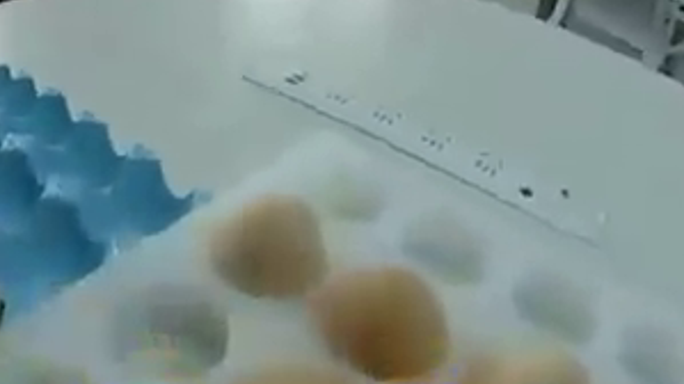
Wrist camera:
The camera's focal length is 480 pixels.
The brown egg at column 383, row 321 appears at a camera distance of 142 millimetres.
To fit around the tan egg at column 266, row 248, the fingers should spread 40 millimetres.
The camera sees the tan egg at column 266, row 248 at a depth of 165 millimetres.
